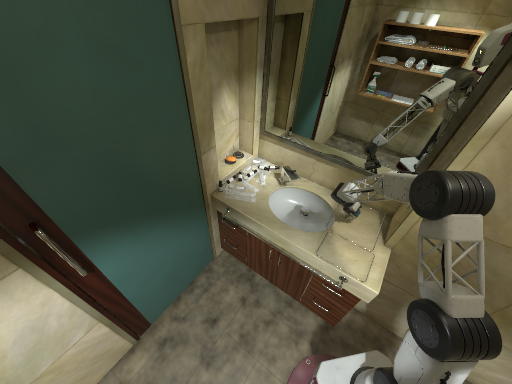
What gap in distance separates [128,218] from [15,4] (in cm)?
76.3

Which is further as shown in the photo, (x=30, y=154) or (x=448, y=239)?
(x=30, y=154)

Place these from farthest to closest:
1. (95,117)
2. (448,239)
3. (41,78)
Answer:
1. (95,117)
2. (41,78)
3. (448,239)

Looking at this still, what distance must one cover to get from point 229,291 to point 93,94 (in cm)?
161.8

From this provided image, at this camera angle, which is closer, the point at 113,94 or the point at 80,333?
the point at 113,94

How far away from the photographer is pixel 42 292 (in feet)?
2.75

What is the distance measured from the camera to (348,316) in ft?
5.63

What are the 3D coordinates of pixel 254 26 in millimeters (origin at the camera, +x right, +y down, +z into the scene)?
(-8, -902, 1191)

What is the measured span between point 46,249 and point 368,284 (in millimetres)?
1372

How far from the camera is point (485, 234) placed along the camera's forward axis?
92.0cm

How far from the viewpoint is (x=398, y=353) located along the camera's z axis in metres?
0.67

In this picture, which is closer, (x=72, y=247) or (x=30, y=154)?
(x=30, y=154)

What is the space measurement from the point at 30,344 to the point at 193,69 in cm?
132.8

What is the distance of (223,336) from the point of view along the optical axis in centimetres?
158.1

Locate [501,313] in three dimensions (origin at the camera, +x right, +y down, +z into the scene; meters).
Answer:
(1.203, 0.595, 1.070)

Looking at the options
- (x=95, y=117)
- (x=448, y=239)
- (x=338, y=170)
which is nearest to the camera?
(x=448, y=239)

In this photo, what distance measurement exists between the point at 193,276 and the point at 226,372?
700 millimetres

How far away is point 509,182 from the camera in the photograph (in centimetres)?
78.3

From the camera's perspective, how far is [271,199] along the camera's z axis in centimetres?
155.6

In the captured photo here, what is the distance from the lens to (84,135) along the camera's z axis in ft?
2.40

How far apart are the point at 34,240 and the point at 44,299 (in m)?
0.29

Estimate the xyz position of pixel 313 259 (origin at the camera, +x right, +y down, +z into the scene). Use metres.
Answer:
(0.318, 0.374, 1.209)

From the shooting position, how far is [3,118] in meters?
0.56
